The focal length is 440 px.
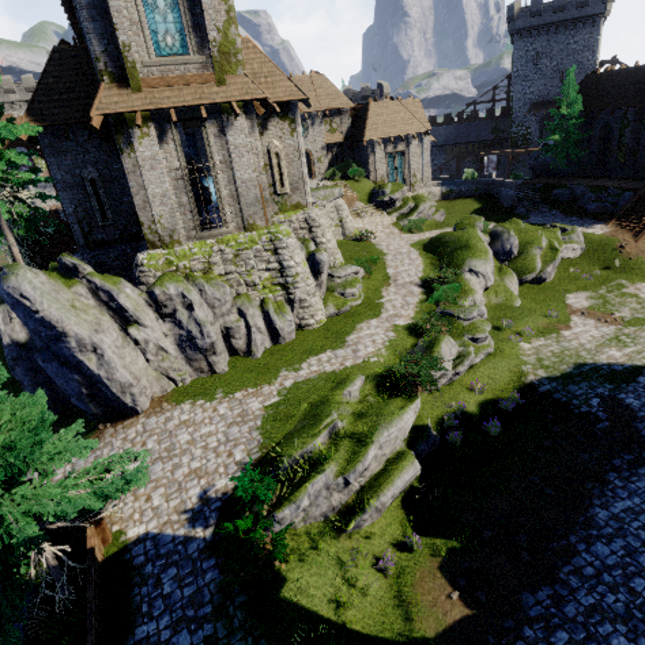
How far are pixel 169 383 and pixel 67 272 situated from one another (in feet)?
20.3

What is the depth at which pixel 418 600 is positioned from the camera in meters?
11.5

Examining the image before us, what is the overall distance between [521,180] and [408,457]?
39.8m

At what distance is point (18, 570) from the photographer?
549 inches

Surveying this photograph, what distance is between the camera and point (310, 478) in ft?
42.0

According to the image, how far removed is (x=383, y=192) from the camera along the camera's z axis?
38.1 m

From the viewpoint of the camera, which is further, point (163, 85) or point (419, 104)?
point (419, 104)

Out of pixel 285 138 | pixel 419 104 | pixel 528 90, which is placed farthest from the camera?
pixel 528 90

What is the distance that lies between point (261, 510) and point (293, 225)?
16260mm

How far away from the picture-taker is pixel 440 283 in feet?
79.5

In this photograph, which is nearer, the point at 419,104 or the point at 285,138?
the point at 285,138

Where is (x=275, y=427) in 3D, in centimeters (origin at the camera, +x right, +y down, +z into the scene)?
(-165, 371, 1544)

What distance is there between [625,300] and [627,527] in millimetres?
17247

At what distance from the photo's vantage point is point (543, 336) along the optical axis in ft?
74.2

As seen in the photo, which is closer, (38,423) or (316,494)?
(38,423)

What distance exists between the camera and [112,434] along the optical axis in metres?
17.7

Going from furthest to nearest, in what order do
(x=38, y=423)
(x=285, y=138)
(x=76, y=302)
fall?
1. (x=285, y=138)
2. (x=76, y=302)
3. (x=38, y=423)

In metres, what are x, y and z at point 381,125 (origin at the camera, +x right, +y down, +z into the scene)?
(5.61, -18.59, 40.80)

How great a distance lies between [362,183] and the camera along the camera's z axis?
135 feet

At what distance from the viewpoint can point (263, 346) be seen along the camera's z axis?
20.7 meters

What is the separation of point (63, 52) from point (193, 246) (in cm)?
1034

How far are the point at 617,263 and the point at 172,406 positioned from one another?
1152 inches

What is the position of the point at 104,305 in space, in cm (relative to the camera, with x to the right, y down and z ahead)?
(-907, -71, 1834)
